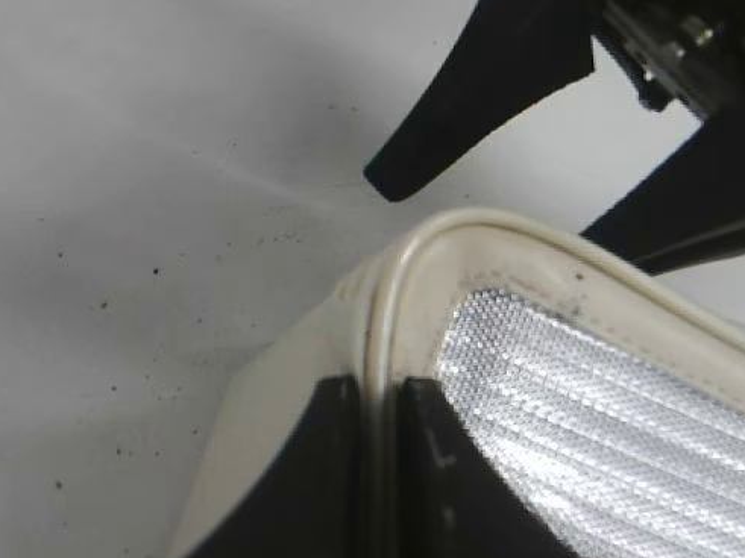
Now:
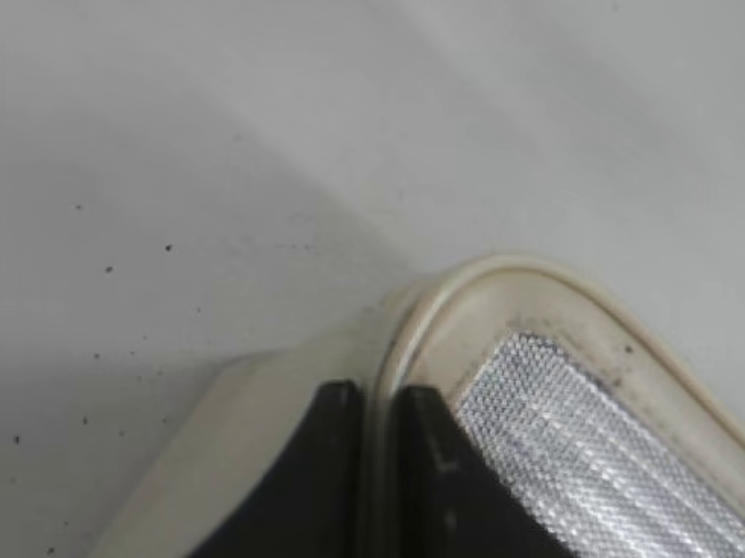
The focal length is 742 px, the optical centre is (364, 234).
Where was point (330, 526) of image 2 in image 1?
on the gripper
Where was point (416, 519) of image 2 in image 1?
on the gripper
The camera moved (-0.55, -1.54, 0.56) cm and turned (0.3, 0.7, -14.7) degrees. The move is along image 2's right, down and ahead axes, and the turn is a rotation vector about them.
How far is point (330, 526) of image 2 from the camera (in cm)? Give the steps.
Same point in image 1: it moves with the camera, so can't triangulate
Depth by eye ≈ 7.7 cm
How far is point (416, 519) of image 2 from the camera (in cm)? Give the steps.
Same point in image 1: it moves with the camera, so can't triangulate
Depth by eye ≈ 8.2 cm
